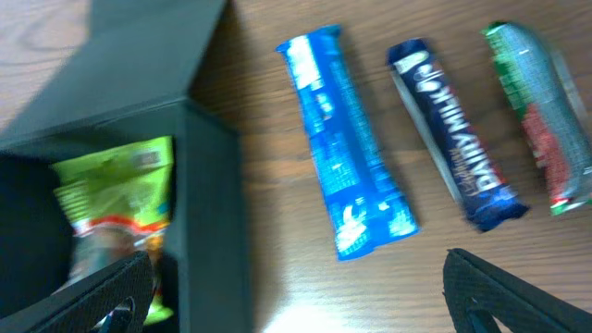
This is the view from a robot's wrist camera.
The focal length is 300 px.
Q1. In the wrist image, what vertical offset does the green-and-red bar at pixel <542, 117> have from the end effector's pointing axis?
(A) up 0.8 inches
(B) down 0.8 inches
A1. A

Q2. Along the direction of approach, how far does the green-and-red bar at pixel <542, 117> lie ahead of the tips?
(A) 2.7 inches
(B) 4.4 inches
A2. B

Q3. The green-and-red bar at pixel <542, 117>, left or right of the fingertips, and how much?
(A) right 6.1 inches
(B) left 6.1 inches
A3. A

